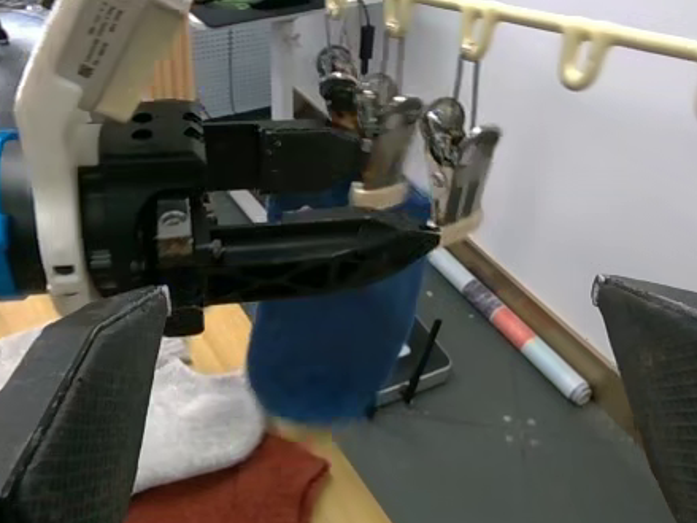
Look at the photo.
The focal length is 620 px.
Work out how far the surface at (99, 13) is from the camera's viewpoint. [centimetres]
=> 13.7
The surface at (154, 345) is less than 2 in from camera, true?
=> No
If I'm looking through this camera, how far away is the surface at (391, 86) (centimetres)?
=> 20.6
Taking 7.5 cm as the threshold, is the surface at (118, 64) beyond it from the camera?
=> Yes
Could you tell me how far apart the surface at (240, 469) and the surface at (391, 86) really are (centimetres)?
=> 23.9
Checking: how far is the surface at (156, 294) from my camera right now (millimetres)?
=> 102
